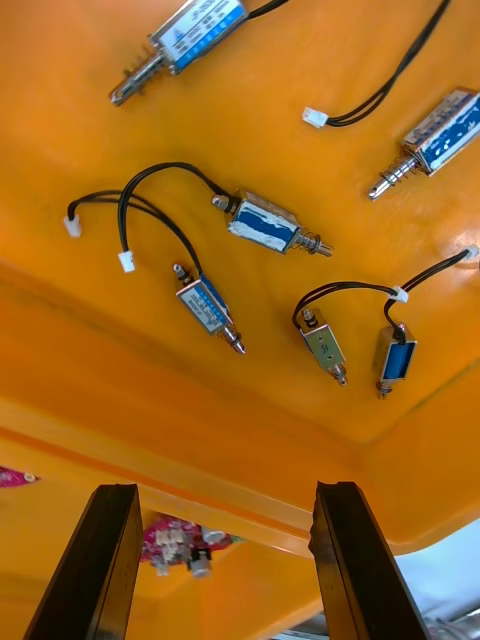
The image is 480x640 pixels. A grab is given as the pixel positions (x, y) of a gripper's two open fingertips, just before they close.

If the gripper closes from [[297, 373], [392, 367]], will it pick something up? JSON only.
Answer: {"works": false, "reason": "misses"}

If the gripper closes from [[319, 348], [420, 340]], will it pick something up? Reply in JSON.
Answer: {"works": false, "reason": "finger_hits_object"}

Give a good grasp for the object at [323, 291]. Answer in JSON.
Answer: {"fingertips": [[268, 297], [353, 316]]}

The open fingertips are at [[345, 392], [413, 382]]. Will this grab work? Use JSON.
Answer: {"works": true}

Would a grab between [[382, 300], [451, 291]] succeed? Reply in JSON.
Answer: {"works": false, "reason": "slips"}

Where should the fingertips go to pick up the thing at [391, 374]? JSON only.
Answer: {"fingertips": [[357, 360], [421, 348]]}

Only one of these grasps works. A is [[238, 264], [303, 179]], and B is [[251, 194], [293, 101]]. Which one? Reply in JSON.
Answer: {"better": "A", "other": "finger_hits_object"}

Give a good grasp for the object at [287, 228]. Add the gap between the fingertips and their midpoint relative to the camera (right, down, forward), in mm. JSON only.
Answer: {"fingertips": [[252, 260], [297, 183]], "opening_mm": 40, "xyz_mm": [19, -38, 175]}

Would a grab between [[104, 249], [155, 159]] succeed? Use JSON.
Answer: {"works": false, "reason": "slips"}

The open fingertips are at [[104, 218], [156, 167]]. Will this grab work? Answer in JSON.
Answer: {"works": false, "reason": "slips"}

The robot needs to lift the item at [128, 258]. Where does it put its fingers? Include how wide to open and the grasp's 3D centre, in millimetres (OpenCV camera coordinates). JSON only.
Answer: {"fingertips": [[71, 201], [183, 212]], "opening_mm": 45, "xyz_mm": [-42, -42, 162]}

